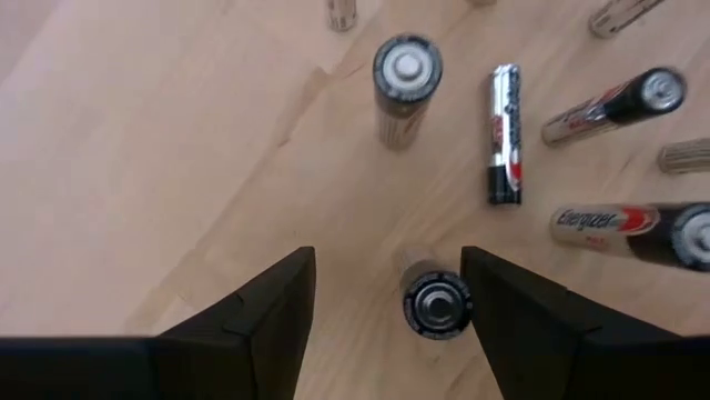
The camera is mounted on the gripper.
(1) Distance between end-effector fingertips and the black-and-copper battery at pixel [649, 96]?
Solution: 7.4 centimetres
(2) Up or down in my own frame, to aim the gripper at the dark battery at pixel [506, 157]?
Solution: up
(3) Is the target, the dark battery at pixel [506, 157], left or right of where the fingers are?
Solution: right
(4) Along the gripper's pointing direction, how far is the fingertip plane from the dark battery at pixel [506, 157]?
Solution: 0.9 centimetres
